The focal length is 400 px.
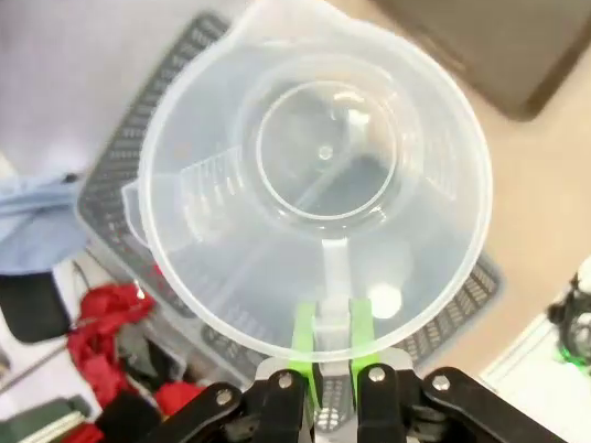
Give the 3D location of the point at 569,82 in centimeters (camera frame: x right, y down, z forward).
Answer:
(37.2, -19.0, 43.2)

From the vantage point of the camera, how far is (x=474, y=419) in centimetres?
7.3

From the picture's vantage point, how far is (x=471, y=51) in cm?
44.9

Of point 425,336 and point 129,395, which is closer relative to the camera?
point 425,336

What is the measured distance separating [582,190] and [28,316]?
1781mm

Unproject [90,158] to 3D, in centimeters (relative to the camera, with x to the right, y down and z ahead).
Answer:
(-91.9, -28.3, 162.6)

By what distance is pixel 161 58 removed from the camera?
0.405m

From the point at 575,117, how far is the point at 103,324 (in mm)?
1675

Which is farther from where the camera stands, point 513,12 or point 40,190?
point 40,190

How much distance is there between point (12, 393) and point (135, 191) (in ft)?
8.867

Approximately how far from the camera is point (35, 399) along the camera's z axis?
2.036m

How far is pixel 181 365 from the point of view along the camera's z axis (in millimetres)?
1578

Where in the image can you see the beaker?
(320, 180)

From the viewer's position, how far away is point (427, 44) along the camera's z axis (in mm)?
456

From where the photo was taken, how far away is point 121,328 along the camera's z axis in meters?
1.548

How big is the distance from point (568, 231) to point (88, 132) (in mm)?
1779

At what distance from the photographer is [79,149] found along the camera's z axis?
64.10 inches
